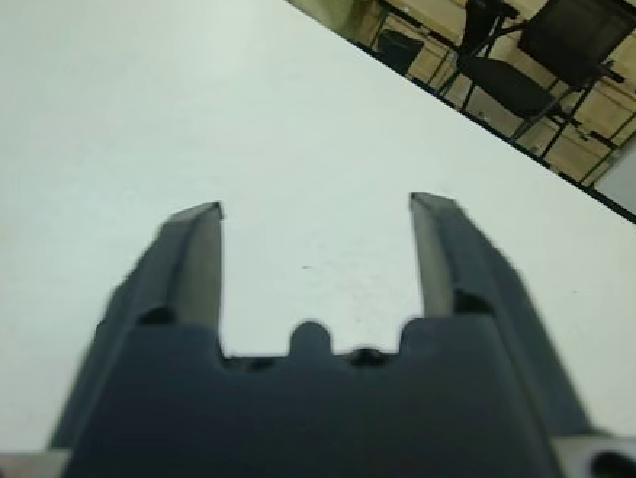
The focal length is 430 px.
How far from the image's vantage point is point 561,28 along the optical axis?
2.162 meters

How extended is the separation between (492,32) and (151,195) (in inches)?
99.68

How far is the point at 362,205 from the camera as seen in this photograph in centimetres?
36.2

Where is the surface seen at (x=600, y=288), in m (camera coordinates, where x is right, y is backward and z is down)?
(0.276, -0.420, 0.048)

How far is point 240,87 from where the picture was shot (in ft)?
1.385

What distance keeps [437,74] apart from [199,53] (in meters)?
2.583

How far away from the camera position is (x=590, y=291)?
16.14 inches

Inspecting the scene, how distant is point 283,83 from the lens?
46.7 cm

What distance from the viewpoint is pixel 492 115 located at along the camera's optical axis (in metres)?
2.422

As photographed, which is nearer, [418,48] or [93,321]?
[93,321]

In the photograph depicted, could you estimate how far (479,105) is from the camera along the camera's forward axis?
8.053 feet

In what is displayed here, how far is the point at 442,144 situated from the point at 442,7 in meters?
2.531

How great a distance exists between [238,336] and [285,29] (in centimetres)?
49.2

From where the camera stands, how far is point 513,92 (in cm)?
203.5

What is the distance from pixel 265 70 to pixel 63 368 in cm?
37.4

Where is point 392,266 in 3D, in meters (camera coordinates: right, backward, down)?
(0.056, -0.324, 0.021)

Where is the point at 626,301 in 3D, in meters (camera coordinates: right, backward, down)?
(0.304, -0.423, 0.062)

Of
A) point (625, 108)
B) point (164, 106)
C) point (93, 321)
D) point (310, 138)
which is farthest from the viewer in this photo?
point (625, 108)

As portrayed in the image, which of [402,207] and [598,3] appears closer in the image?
[402,207]

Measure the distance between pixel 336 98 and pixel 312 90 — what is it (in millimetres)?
29

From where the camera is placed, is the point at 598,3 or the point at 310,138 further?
the point at 598,3

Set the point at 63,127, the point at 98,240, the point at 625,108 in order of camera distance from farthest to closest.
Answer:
the point at 625,108 → the point at 63,127 → the point at 98,240

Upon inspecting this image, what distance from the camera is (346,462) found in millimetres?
48
